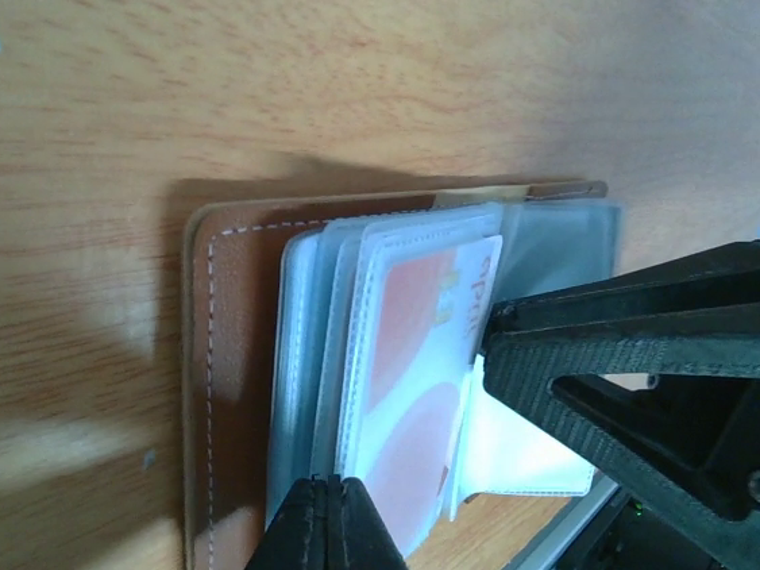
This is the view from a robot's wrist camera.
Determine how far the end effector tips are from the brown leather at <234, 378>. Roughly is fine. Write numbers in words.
twenty-nine millimetres
